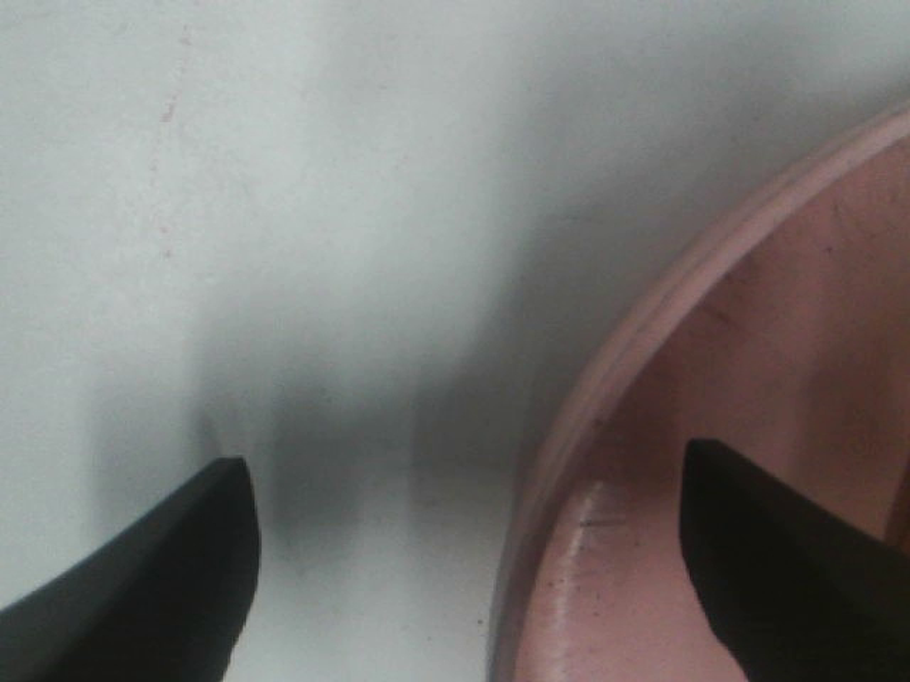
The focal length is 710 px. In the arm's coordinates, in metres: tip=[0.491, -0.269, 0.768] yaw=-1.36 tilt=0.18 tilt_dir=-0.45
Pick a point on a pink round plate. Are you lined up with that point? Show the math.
Pink round plate: at (798, 354)
Going straight down, the gripper lands at: (453, 486)
Offset right in the image ≈ 0.057 m
Offset up in the image ≈ 0.025 m
Image right, in the arm's axes = (cos(yaw), sin(yaw)) = (cos(-1.36), sin(-1.36)) = (0.209, -0.978)
Image up, in the arm's axes = (-sin(yaw), cos(yaw)) = (0.978, 0.209)
Move = offset right * image right + offset up * image up = 0.057 * (0.209, -0.978) + 0.025 * (0.978, 0.209) = (0.036, -0.051) m
Goal = tip + move = (0.491, -0.269) + (0.036, -0.051) = (0.527, -0.320) m
Length of the move = sqrt(0.036^2 + (-0.051)^2) = 0.062 m
Lined up (within 0.02 m)? 0.062 >= 0.02, so no
